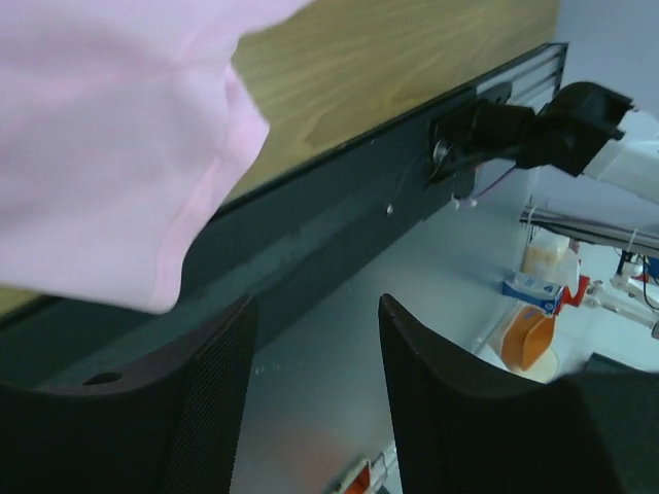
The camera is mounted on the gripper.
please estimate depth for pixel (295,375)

I'd estimate 38 centimeters.

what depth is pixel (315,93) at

Pixel (315,93) sits about 29 centimeters away.

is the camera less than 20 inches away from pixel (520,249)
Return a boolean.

False

